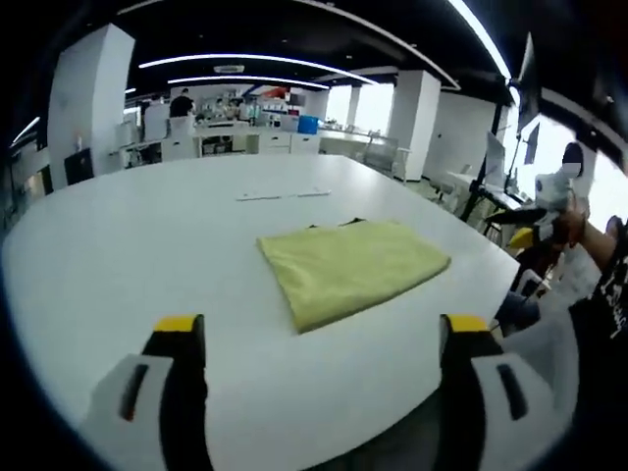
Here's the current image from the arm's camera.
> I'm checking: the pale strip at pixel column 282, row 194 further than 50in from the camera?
nope
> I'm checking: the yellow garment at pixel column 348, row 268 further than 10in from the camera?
yep
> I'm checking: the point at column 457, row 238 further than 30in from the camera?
nope
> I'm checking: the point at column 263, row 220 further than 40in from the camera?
nope
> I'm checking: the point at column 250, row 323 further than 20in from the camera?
nope
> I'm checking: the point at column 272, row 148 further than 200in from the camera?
nope
